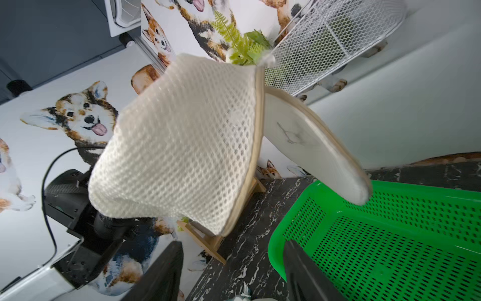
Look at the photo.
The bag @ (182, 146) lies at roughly 11.4 cm from the camera.
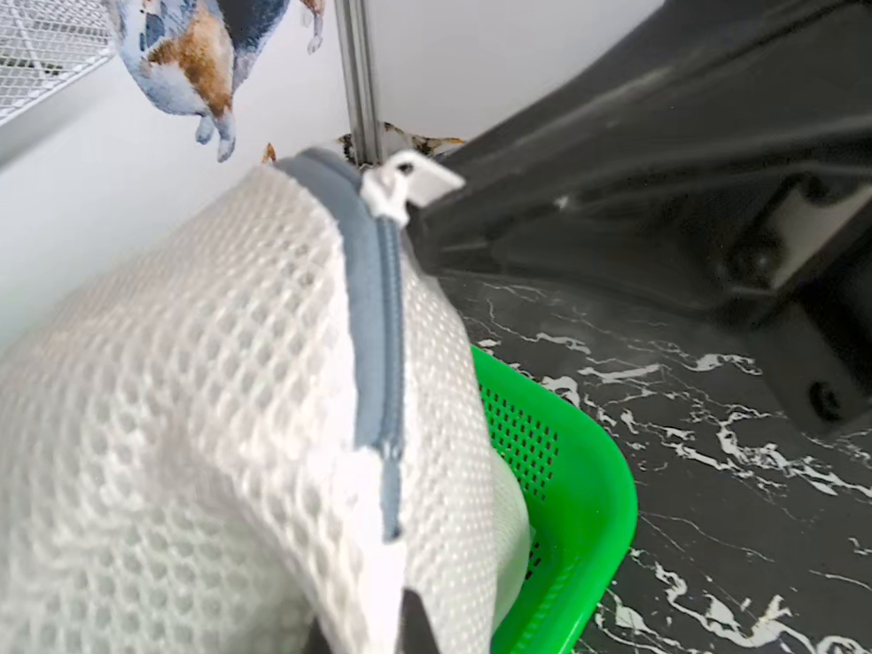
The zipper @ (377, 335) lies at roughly 9.3 cm from the camera.
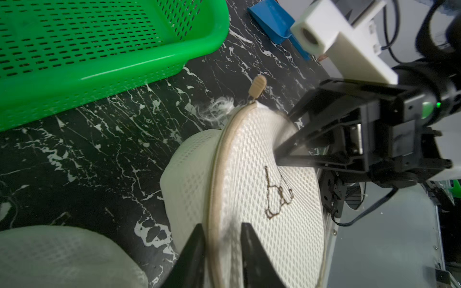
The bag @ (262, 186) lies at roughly 12.3 cm from the camera.
